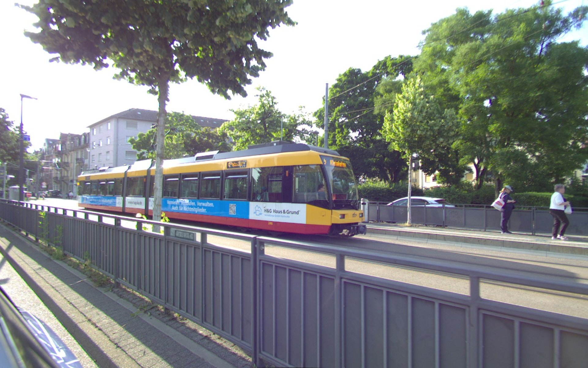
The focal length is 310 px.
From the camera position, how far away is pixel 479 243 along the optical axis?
910 centimetres

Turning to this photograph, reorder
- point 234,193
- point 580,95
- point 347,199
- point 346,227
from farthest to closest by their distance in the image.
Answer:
point 580,95 → point 234,193 → point 347,199 → point 346,227

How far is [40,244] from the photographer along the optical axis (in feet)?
24.1

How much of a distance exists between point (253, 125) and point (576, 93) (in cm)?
2393

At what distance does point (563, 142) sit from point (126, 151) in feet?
209

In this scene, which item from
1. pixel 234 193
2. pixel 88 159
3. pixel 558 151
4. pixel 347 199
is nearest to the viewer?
pixel 347 199

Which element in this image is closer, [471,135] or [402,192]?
[471,135]

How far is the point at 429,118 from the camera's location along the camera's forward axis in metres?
12.5

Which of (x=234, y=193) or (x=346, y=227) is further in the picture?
(x=234, y=193)

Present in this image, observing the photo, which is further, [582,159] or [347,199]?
[582,159]

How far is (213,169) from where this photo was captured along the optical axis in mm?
13414

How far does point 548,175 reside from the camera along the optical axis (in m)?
26.6

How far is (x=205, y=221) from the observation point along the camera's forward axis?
13474 millimetres

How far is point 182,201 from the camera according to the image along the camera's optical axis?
14.9 meters

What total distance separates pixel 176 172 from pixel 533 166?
728 inches

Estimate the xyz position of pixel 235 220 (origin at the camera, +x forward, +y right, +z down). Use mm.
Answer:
(12137, -2139, 1460)

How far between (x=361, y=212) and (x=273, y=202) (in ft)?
9.91

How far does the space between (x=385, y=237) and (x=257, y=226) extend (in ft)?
15.2

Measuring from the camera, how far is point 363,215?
10.1 meters

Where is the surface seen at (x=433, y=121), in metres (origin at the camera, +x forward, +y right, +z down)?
(11.84, 5.57, -2.30)

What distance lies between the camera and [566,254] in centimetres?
772

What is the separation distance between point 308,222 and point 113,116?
201 feet

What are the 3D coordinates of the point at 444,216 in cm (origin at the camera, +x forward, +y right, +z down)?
(1227, 624, 131)
